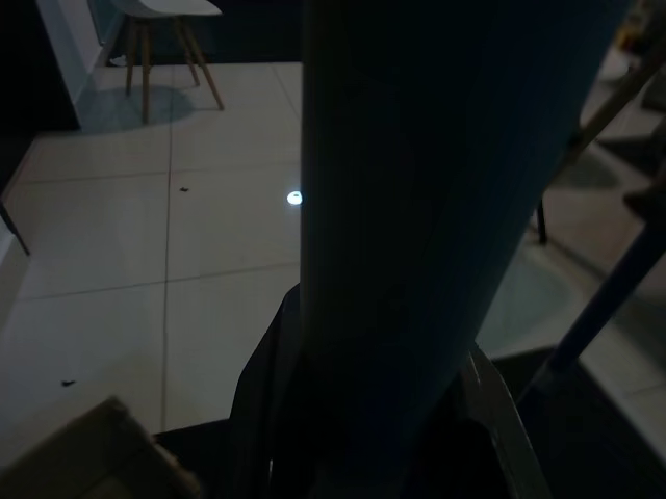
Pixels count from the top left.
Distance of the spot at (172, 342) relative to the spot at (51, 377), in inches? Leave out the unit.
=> 9.1
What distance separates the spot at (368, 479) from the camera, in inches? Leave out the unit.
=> 2.9
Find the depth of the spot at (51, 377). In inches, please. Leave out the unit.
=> 33.2
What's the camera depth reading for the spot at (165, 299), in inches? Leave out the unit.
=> 39.8
